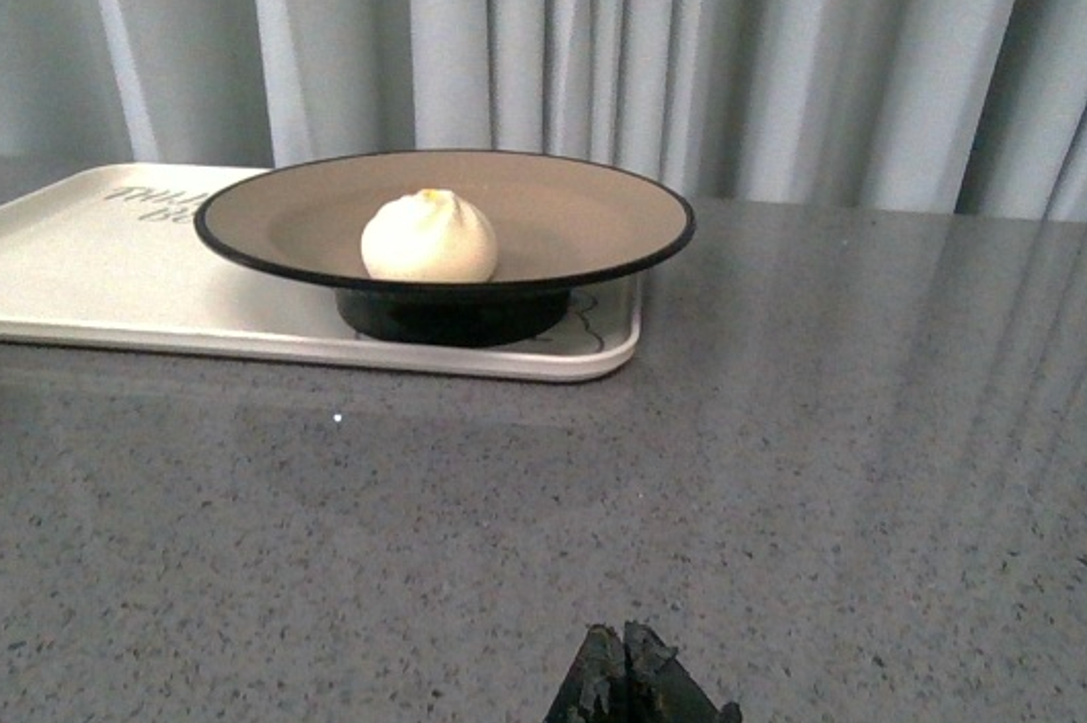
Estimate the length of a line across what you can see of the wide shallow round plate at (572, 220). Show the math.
Physical span: about 21.4 cm
Opposite edges: (196, 225), (693, 225)
Span in the image = 693 - 196 = 497 px
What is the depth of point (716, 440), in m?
0.309
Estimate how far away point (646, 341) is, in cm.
38.3
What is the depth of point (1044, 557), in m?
0.252
